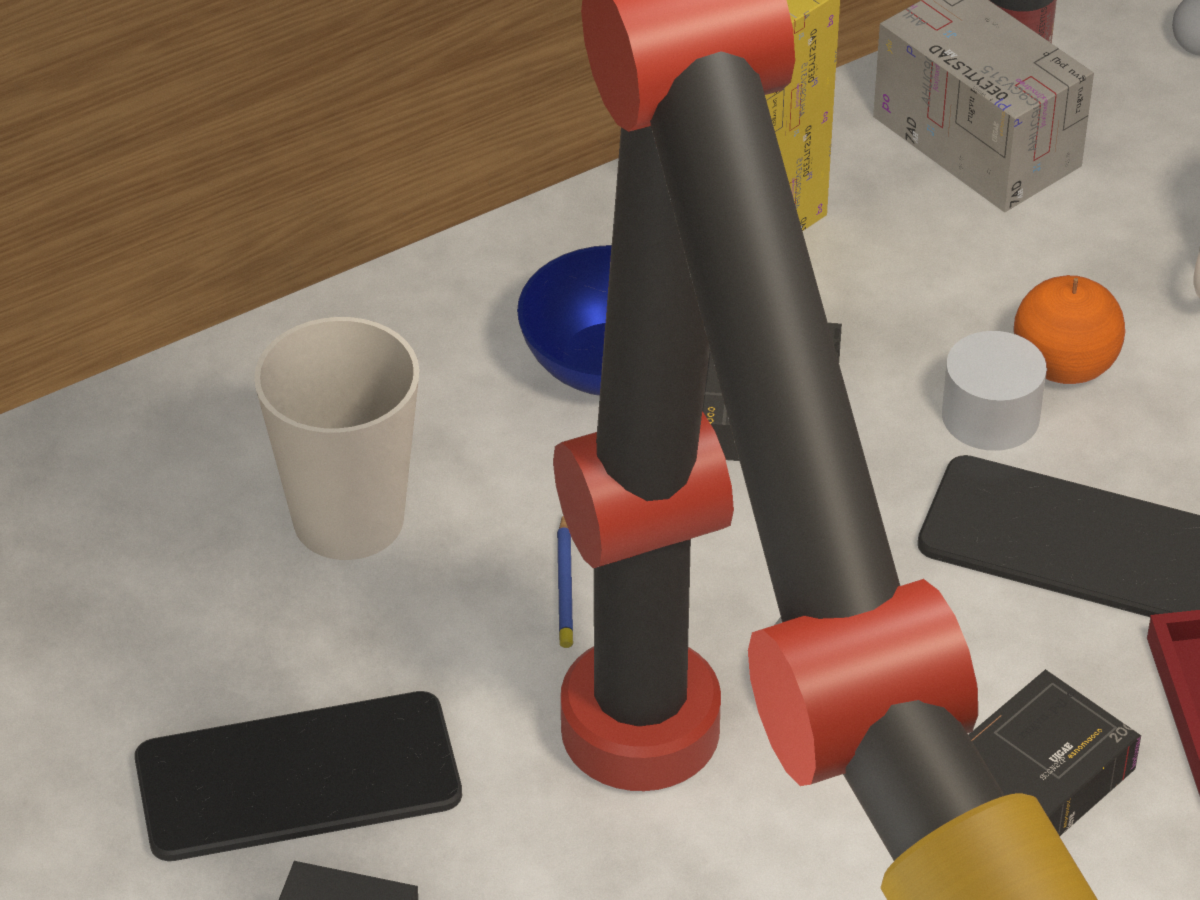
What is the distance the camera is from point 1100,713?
1.746 m

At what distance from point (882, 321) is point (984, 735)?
33.7 centimetres

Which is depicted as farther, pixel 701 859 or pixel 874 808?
pixel 701 859

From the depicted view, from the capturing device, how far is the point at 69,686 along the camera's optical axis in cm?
179.8

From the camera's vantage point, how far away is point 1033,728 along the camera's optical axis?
5.706ft

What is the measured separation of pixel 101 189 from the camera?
3.206 m

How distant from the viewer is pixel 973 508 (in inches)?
73.81

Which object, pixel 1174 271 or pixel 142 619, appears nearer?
pixel 142 619

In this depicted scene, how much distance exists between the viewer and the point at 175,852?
5.620 ft

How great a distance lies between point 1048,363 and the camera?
1924 millimetres

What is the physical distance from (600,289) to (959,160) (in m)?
0.247

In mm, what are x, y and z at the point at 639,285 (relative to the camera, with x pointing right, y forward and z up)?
(17, 1488, 72)

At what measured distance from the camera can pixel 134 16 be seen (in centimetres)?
338.5

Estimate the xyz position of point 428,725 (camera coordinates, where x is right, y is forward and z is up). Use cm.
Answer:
(-8.9, 176.9, -14.3)

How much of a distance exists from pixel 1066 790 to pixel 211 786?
43.3 cm

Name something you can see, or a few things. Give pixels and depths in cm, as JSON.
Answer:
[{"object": "phone", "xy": [296, 775], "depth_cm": 174.6}, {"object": "box", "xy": [1056, 749], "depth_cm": 173.0}]

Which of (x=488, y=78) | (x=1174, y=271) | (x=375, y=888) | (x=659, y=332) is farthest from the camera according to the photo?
(x=488, y=78)

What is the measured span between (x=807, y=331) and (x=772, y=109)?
63.3 centimetres
